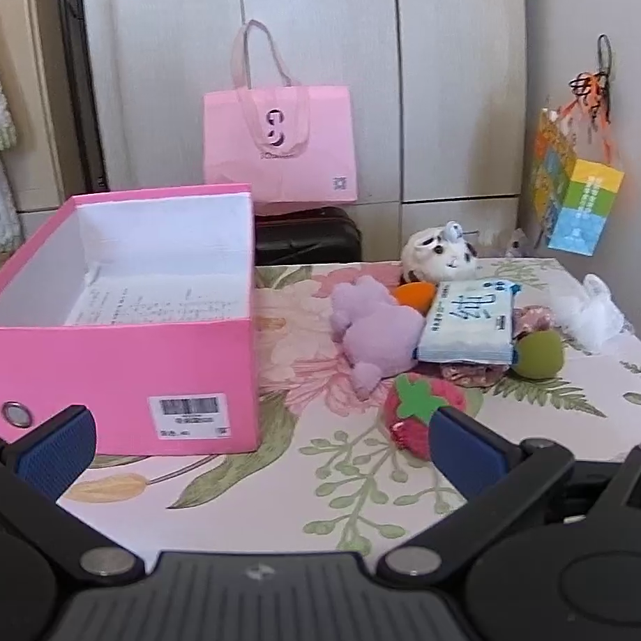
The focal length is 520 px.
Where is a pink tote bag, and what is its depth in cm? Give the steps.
Location: (287, 143)
Edges: (203, 120), (351, 112)
Size in pixels = √((351 - 203)² + (120 - 112)²) = 148 px
True size ≈ 30.9 cm
Distance = focal length · true size / size in pixels = 520 · 30.9 / 148 = 108.6 cm
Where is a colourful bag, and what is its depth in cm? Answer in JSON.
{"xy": [574, 190], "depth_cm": 80.1}
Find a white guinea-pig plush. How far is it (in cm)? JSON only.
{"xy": [439, 253], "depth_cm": 49.4}
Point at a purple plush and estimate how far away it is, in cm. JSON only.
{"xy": [376, 332], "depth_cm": 41.3}
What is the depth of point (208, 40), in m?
1.043
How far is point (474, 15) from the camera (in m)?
1.026
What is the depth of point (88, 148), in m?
1.209
